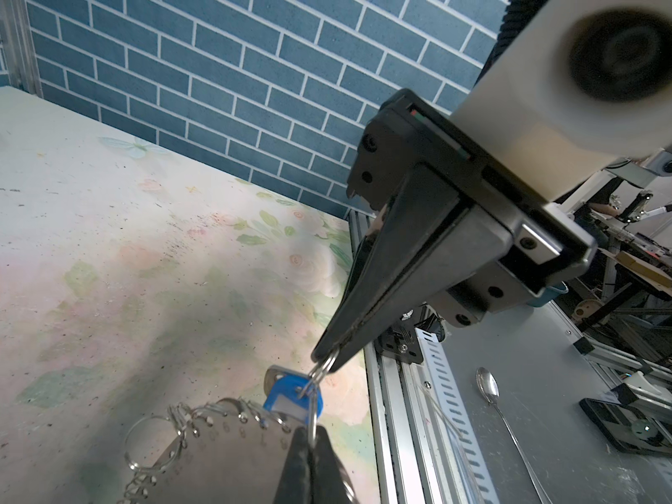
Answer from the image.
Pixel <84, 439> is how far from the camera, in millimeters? I'd estimate 181 mm.
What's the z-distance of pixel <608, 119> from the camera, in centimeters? Close to 7.2 cm.
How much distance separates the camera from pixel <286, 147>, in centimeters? It's roughly 64.1 cm from the lens.
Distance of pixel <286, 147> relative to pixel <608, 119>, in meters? roughly 0.624 m
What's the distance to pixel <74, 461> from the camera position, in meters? Roughly 0.170 m.
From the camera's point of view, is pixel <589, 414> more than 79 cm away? No.
